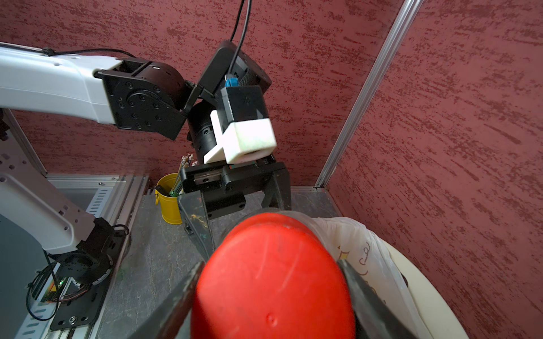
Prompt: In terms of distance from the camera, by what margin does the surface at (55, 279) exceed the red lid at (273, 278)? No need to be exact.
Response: 30 cm

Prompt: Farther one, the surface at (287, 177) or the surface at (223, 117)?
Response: the surface at (287, 177)

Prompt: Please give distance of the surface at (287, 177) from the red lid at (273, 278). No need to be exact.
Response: 14 cm

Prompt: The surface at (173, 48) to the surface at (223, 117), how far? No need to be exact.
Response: 47 cm

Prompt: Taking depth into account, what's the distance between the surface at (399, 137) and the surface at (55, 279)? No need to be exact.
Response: 87 cm

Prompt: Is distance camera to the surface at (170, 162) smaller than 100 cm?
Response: yes

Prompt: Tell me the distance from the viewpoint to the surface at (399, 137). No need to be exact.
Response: 56 cm

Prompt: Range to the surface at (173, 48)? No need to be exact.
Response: 48 cm

